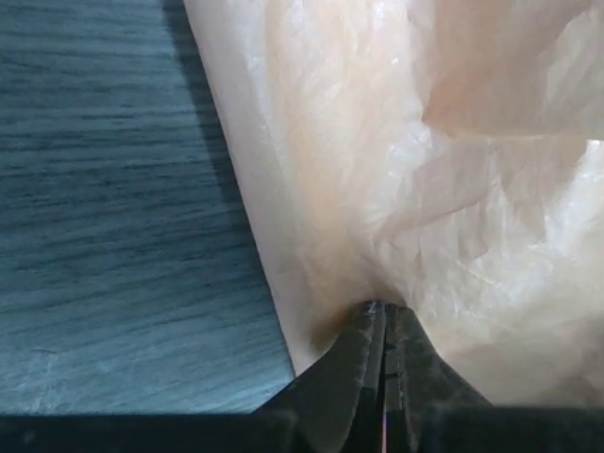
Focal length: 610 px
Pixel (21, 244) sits 3.9 in from the camera.
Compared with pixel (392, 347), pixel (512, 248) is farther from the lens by 1.0 in.
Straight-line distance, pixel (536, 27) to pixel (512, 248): 1.9 in.
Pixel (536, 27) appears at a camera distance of 4.2 in.
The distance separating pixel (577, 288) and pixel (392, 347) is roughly 2.7 in.
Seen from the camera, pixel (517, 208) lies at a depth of 5.0 in.
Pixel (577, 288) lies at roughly 5.8 in from the camera.
